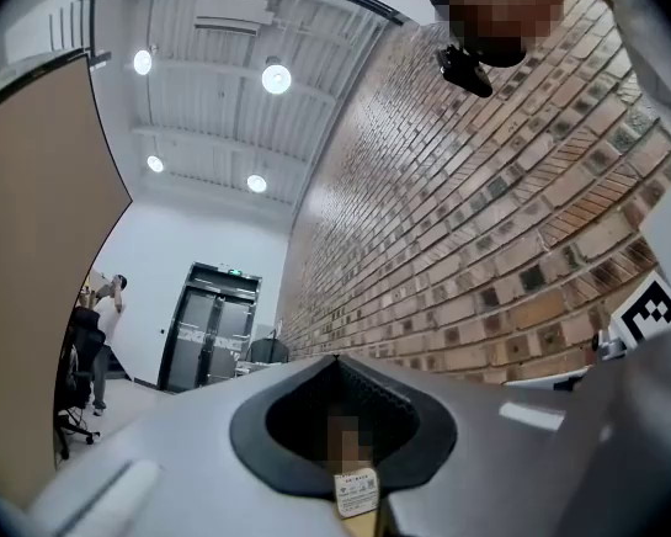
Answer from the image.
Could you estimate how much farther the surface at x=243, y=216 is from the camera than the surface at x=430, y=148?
approx. 14.8 feet
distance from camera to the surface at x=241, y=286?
approx. 14.4 feet
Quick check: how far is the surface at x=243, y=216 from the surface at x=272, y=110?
approx. 9.9 feet
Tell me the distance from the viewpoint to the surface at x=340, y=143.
approx. 7.4 feet
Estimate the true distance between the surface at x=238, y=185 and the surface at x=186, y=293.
approx. 11.7 feet
